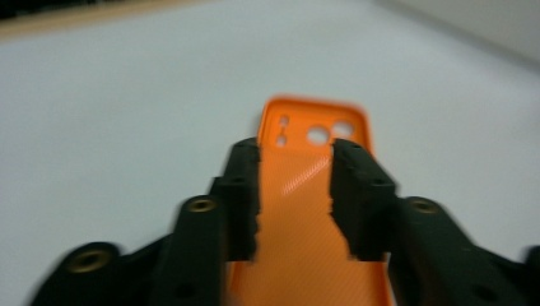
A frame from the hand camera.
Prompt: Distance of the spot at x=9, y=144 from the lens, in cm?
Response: Estimated at 18.4 centimetres.

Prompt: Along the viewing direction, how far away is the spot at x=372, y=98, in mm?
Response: The depth is 238 millimetres.

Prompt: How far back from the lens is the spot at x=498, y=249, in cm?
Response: 15.2 centimetres from the camera.

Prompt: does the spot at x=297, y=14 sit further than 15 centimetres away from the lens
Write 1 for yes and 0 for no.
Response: 1

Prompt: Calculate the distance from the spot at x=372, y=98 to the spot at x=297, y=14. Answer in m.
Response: Approximately 0.175 metres.

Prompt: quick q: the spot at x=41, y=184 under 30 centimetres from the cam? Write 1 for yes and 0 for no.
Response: 1

